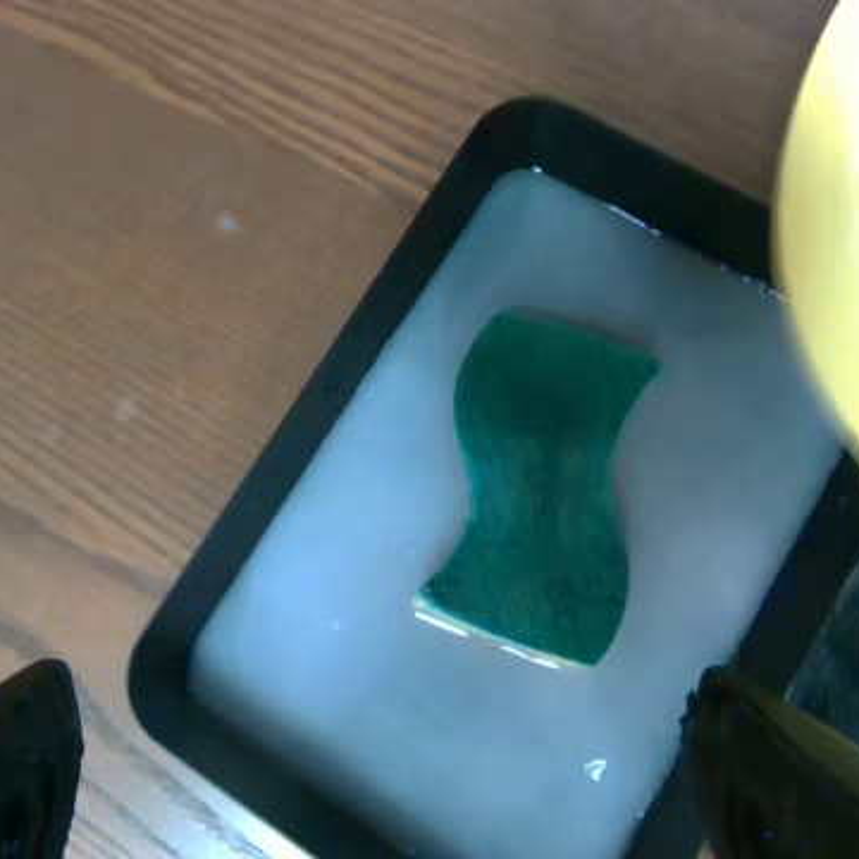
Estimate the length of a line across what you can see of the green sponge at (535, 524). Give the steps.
True size: about 11.1 cm
Edge pixels: (516, 641), (569, 326)
Size in the image = sqrt((569 - 516)^2 + (641 - 326)^2) = 319 px
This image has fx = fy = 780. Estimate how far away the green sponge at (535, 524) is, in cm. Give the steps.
Distance from the camera = focal length * true size / size in the image = 780 * 11.1 / 319 = 27.1 cm
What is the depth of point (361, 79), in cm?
34.3
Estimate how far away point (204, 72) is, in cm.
35.1
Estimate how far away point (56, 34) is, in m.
0.363
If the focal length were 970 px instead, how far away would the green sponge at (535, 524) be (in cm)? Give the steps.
Distance from the camera = focal length * true size / size in the image = 970 * 11.1 / 319 = 33.8 cm
